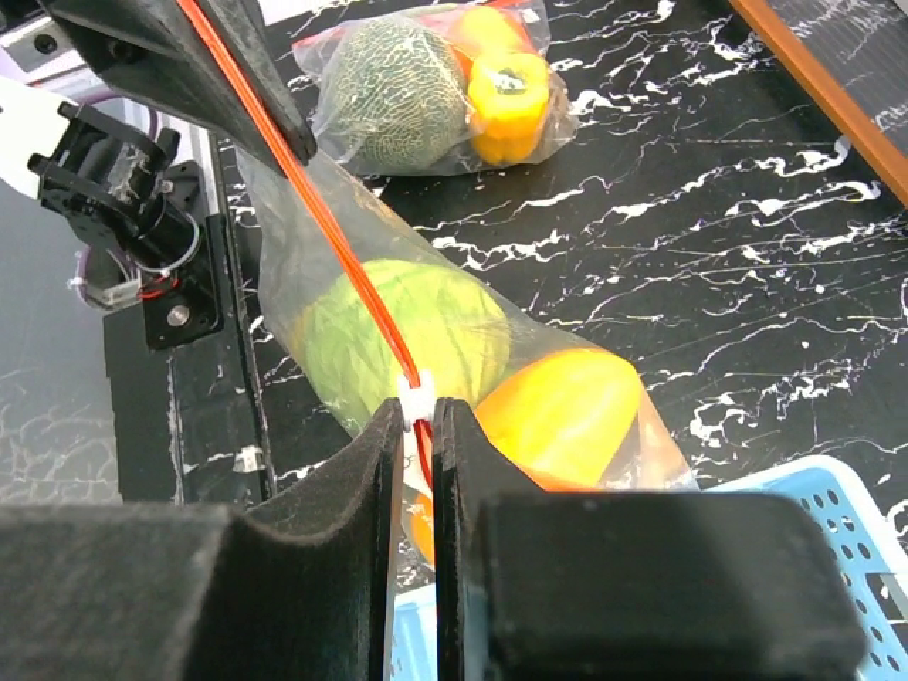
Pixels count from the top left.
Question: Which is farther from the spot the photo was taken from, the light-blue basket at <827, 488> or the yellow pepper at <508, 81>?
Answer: The yellow pepper, it's more distant.

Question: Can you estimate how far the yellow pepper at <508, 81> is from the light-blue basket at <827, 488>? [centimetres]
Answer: I get 35.2 centimetres.

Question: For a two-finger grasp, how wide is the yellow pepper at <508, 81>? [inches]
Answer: 2.3 inches wide.

